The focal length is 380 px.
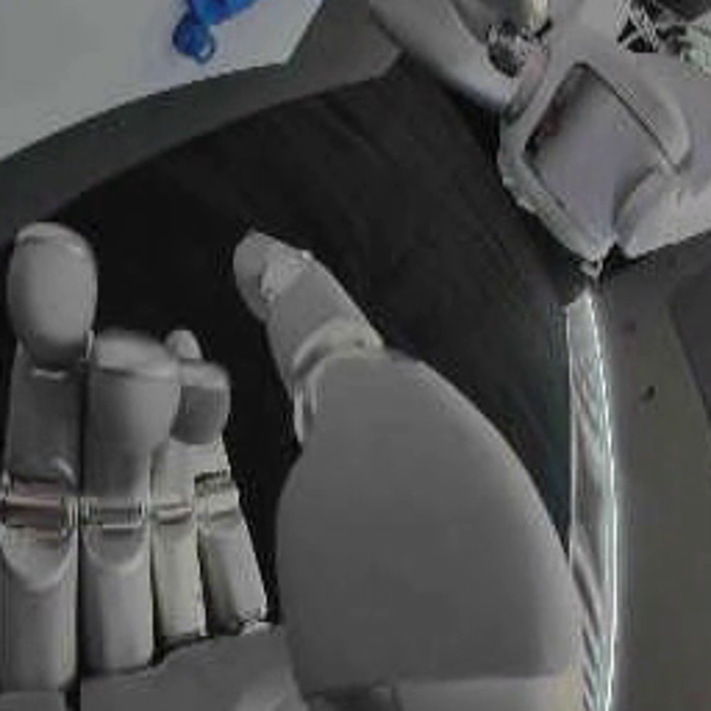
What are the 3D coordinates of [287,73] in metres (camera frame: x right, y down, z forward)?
(-0.062, -0.248, 0.367)

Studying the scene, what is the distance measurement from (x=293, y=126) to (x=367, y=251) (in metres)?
0.339

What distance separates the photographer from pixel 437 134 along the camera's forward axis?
1.671 m

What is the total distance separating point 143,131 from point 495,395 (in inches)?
48.51

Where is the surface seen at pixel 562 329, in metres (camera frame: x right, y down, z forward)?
(1.274, -0.153, 2.174)

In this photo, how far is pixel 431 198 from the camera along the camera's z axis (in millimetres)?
1379

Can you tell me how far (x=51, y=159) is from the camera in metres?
0.162

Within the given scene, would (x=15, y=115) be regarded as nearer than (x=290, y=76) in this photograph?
Yes

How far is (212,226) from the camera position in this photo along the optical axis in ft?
2.250

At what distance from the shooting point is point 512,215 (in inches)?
83.25

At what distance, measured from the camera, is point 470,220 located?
158.6 centimetres

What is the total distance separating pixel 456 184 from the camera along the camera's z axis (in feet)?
5.310

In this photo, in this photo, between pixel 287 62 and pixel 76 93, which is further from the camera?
pixel 287 62

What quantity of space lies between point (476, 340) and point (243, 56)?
3.731ft

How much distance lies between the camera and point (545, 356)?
5.837 ft

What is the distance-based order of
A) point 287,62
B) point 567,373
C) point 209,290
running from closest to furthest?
point 287,62 < point 209,290 < point 567,373

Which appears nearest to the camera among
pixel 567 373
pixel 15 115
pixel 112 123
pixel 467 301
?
pixel 15 115

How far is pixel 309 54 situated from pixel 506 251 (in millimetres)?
1654

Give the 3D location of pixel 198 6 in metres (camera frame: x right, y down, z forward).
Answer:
(-0.074, -0.155, 0.161)

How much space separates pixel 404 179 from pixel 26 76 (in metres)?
1.268

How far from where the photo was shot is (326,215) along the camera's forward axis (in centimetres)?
92.3

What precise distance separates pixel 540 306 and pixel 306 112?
1.503 meters

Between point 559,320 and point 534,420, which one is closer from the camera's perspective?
point 534,420
